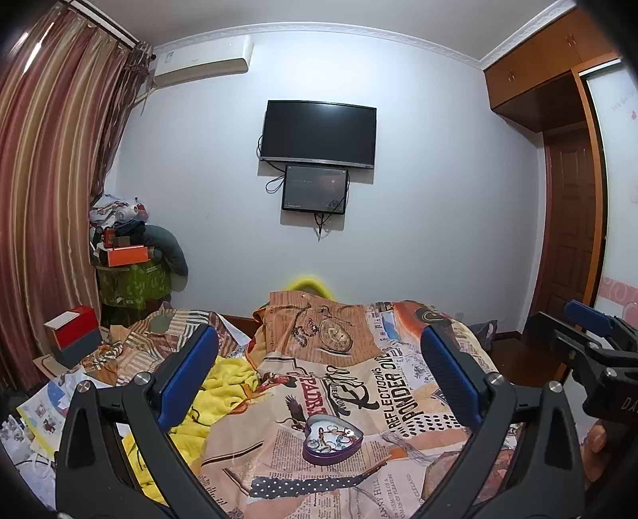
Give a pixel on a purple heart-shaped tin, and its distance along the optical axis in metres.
column 331, row 440, 0.32 metres
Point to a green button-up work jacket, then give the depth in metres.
not in the image
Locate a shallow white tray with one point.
not in the image
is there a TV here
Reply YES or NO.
YES
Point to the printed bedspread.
column 398, row 383
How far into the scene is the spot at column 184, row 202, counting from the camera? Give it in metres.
1.56 metres
